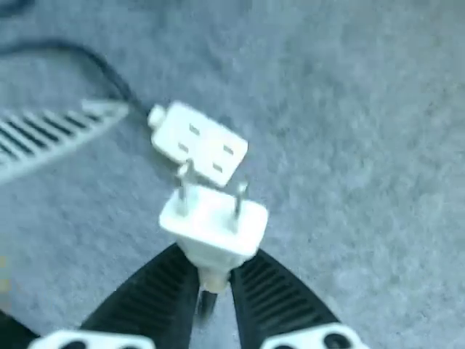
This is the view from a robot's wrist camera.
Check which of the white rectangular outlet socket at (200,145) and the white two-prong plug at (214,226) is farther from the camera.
The white rectangular outlet socket.
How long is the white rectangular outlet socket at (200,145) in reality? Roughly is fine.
2 in.
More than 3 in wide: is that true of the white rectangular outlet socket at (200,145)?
No.
